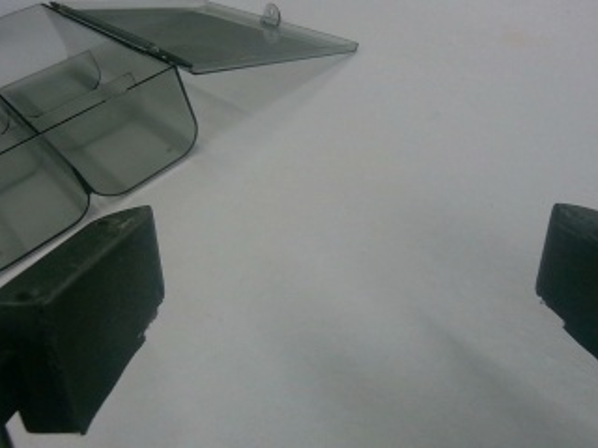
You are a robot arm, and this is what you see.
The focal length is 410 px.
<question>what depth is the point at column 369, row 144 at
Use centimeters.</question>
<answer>19.7 cm</answer>
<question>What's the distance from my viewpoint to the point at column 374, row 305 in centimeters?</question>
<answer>13.7 cm</answer>
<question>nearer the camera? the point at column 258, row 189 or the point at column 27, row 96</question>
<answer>The point at column 258, row 189</answer>
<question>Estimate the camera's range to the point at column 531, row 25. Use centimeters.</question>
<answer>25.5 cm</answer>
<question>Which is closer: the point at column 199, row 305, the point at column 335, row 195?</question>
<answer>The point at column 199, row 305</answer>
